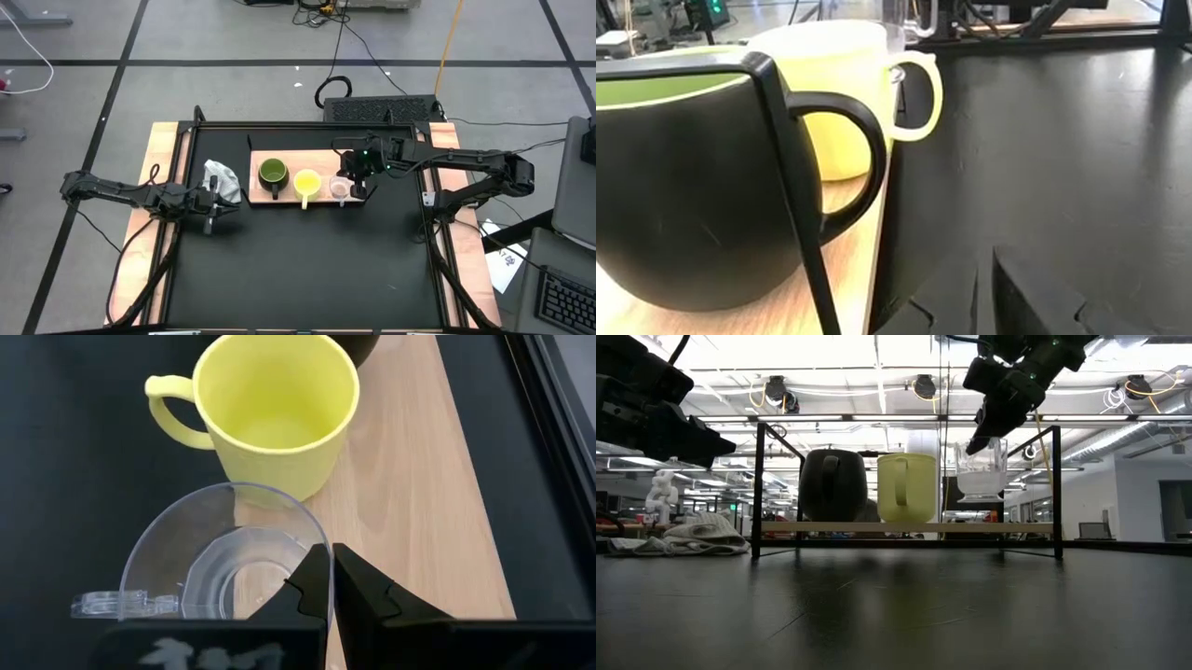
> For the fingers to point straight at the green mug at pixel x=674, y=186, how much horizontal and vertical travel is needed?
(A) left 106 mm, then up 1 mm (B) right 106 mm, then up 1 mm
A
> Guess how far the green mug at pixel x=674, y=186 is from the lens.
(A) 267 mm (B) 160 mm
B
